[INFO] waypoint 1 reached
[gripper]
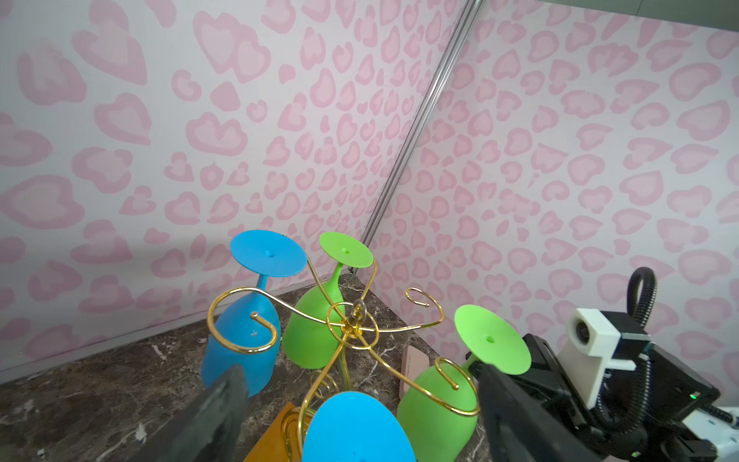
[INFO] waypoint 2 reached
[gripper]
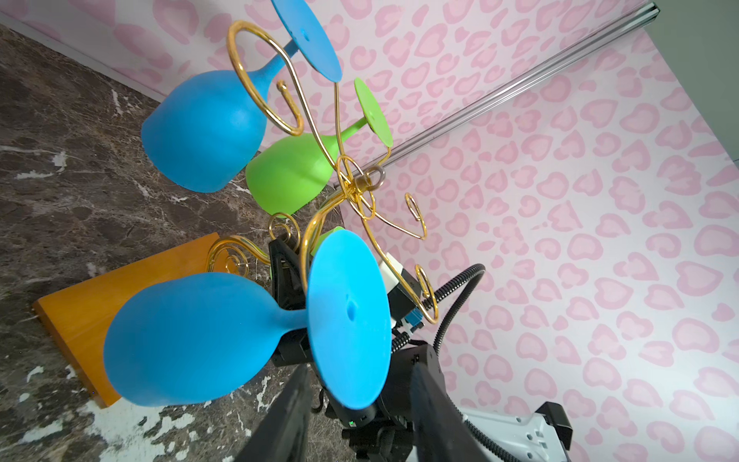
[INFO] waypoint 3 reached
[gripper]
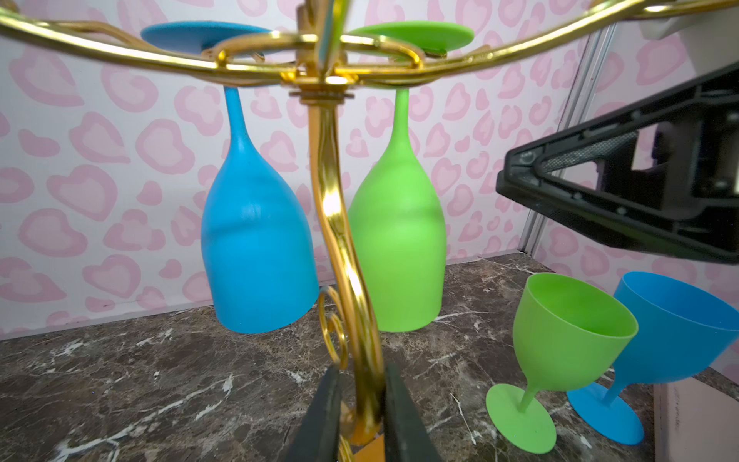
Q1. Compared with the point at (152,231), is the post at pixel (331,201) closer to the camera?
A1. Yes

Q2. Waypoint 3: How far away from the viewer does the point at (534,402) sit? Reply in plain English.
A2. Around 32.5 cm.

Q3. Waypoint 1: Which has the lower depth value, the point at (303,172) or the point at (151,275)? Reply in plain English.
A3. The point at (151,275) is in front.

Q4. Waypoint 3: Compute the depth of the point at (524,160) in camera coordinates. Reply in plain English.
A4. Around 12.7 cm.

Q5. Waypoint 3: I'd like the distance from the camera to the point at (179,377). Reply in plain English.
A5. It's roughly 33.4 cm from the lens.

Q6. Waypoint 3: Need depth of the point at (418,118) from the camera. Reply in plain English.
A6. Approximately 48.8 cm.

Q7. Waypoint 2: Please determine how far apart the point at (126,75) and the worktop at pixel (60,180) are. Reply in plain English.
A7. ~23.2 cm

